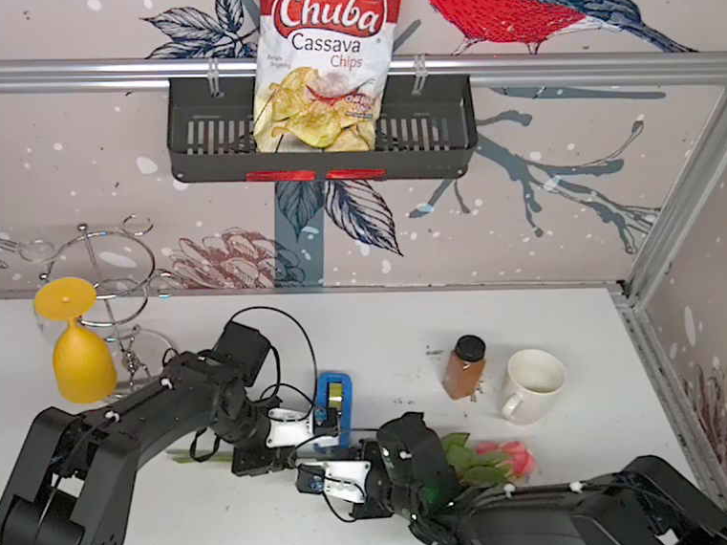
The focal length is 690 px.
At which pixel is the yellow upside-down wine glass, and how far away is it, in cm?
(85, 362), 93.2 cm
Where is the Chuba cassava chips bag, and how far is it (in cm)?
(324, 21), 84.4 cm
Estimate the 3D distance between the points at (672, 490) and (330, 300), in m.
0.771
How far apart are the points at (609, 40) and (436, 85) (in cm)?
24.4
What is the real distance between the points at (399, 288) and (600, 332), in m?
0.348
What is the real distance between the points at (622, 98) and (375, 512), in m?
0.693
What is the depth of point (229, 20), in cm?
93.2
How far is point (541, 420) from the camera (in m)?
1.052
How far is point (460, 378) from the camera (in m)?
1.074
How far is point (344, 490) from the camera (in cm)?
83.9
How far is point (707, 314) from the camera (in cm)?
110.0
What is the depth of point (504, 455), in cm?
94.6
